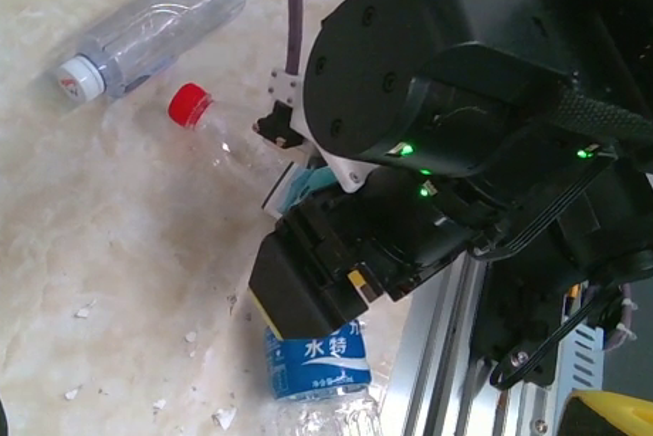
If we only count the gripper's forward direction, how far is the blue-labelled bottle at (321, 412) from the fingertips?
183mm ahead.
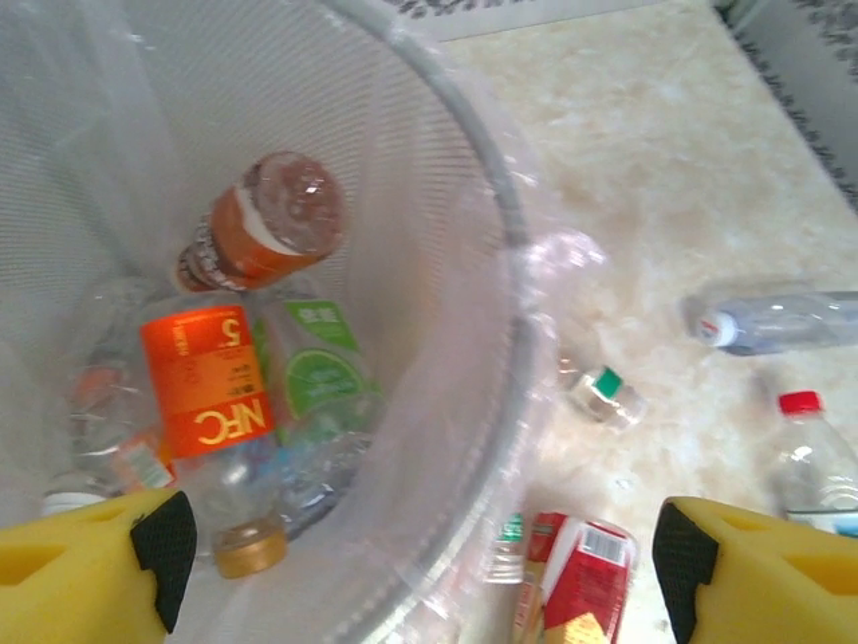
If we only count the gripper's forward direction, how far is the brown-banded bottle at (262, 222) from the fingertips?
185mm ahead.
